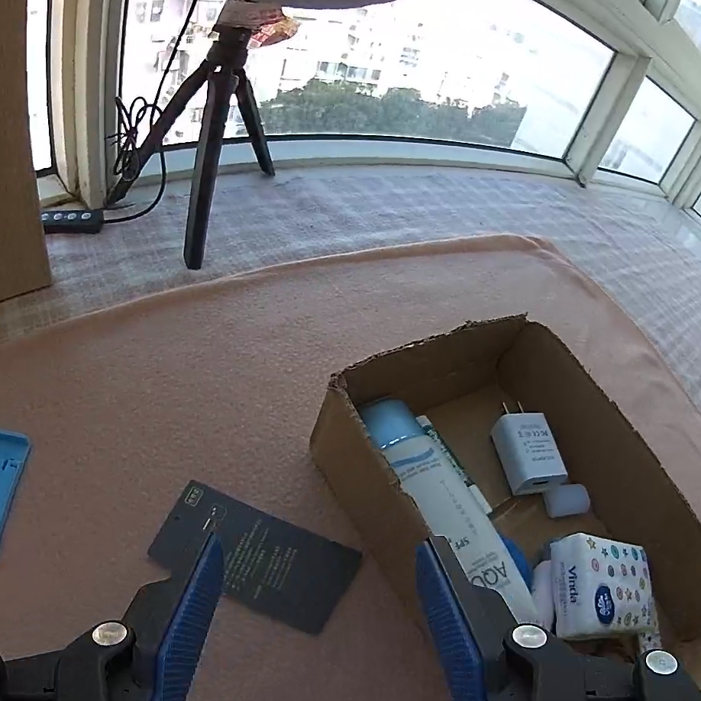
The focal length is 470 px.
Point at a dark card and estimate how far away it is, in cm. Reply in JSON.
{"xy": [257, 563], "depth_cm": 22.7}
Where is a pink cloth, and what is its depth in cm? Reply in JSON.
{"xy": [89, 403], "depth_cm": 25.9}
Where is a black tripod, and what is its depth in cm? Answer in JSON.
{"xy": [211, 151], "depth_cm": 31.5}
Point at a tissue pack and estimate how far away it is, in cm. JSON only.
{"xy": [601, 586], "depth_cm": 20.0}
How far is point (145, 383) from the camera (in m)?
0.28
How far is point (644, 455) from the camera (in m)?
0.25
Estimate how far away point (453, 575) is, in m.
0.10
